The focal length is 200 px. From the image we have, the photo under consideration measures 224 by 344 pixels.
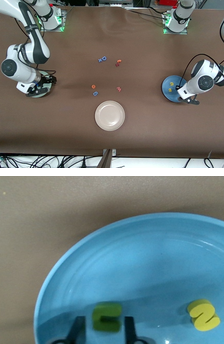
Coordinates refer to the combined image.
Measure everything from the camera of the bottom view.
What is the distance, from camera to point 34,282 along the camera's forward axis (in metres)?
0.175

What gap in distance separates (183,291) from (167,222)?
5.8 centimetres

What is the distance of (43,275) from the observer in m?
0.172

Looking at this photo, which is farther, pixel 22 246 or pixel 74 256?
pixel 22 246

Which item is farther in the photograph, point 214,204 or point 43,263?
point 43,263

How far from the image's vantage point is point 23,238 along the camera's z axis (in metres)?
0.163

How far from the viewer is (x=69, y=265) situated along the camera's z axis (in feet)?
0.475

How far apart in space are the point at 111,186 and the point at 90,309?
9.8cm

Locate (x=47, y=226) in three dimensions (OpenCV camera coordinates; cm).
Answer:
(-5.1, -2.6, 15.8)

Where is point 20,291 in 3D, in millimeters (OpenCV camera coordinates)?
(-80, 28, 179)

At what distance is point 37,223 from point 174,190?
0.349ft

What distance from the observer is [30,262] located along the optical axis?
0.169m

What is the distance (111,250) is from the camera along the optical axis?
5.76 inches

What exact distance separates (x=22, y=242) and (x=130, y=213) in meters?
0.091

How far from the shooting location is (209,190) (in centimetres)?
13.8

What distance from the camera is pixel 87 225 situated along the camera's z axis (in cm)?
15.5
